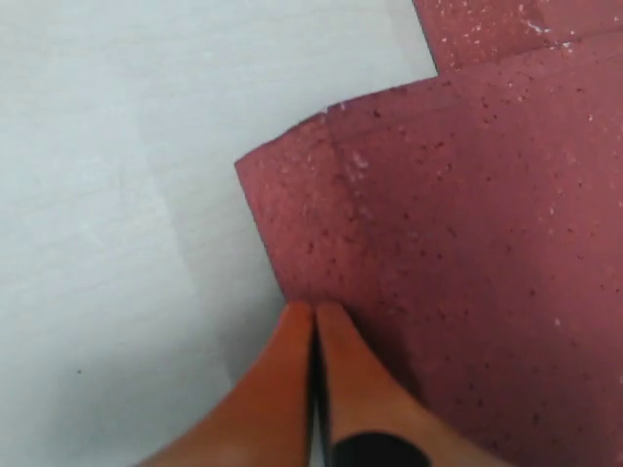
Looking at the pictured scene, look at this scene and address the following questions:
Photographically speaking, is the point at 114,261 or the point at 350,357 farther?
the point at 114,261

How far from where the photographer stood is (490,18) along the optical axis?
17.6 cm

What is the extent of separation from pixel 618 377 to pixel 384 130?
3.61 inches

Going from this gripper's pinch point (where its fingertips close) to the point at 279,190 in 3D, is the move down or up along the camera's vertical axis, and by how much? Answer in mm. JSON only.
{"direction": "up", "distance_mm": 38}

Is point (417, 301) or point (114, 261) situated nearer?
point (417, 301)

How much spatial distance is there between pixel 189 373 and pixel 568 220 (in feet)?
0.379

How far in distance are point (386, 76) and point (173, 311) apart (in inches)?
4.83

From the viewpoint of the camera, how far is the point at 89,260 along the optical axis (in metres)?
0.136

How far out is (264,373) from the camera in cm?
8.3

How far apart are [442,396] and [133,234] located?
0.095m

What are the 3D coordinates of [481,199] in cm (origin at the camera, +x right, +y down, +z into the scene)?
(4.1, -0.3, 11.7)

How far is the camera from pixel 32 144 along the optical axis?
0.133m

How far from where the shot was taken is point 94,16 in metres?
0.146

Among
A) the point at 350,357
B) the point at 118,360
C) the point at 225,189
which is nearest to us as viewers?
the point at 350,357

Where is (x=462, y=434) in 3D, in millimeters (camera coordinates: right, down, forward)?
(33, 48, 104)

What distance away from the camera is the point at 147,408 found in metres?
0.138

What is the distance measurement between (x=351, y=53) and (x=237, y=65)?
0.049 metres

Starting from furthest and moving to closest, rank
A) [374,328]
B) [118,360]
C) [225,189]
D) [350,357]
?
[225,189]
[118,360]
[374,328]
[350,357]

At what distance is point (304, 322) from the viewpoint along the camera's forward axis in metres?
0.102

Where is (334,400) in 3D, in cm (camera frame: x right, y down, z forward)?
(0.4, 2.9, 7.4)

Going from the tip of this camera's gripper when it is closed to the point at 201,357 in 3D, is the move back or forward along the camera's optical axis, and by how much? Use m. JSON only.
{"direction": "forward", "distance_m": 0.027}

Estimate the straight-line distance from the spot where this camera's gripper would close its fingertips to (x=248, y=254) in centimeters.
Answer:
4.8

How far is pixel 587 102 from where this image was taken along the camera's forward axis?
140mm

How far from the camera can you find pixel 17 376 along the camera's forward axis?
125mm

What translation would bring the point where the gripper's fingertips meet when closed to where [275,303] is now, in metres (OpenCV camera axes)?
(-0.013, -0.001, 0.040)

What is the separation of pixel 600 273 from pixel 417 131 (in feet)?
0.220
